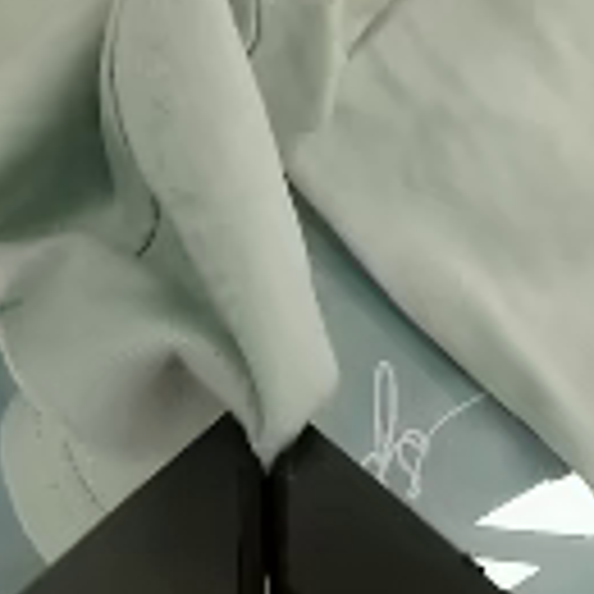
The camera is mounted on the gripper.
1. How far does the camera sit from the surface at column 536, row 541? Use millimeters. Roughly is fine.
368
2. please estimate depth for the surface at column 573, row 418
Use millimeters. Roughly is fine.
362
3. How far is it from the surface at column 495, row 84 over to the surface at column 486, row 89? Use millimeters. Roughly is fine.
4
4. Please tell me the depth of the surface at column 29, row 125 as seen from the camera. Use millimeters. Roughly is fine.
261
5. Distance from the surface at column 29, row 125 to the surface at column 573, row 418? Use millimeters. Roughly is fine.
201
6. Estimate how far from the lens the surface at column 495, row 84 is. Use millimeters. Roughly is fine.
348
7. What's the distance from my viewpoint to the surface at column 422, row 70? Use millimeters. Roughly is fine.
339
